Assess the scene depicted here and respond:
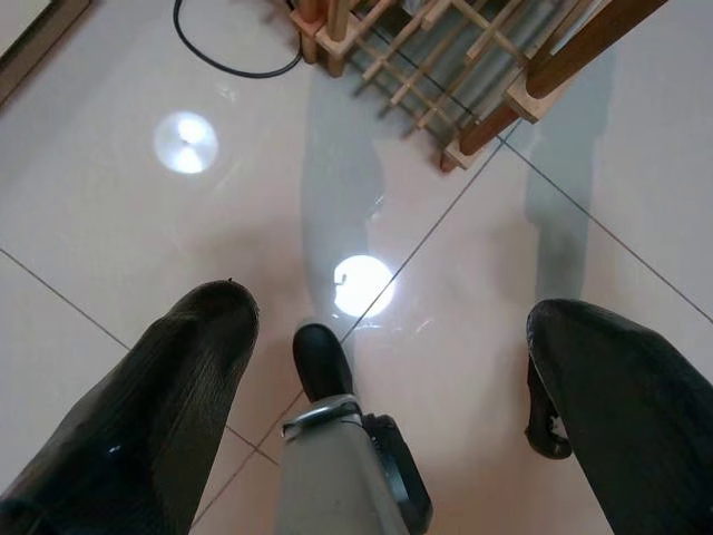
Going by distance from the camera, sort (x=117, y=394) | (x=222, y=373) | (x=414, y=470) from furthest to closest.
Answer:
(x=414, y=470) > (x=222, y=373) > (x=117, y=394)

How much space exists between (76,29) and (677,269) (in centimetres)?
92.3

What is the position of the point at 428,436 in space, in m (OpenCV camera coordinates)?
(0.101, 0.247, 0.677)

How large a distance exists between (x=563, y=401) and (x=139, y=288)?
624 millimetres

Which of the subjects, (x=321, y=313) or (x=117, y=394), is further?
(x=321, y=313)

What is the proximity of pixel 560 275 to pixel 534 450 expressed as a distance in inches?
10.55

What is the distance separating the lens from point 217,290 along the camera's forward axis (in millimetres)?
92

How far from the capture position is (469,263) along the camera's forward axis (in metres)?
0.67

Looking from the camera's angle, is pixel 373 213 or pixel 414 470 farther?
pixel 373 213

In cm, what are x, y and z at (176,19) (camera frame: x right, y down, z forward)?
(-25.9, -35.4, 63.5)

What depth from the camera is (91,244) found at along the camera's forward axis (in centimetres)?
61.2

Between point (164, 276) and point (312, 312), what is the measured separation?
20.9 centimetres

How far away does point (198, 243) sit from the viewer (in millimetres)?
635

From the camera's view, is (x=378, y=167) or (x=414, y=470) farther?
(x=378, y=167)

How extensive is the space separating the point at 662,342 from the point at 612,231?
70.0 cm

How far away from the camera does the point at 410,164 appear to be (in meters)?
0.66

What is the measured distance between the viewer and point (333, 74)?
2.107 ft

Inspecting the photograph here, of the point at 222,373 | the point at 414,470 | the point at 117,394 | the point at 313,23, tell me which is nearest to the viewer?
the point at 117,394

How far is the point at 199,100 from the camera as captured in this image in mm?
615

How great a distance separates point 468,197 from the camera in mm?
668

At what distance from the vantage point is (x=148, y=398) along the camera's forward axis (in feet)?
0.20

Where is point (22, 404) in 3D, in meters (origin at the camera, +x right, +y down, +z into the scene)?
(-0.456, 0.180, 0.612)

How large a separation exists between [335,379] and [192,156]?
363 millimetres
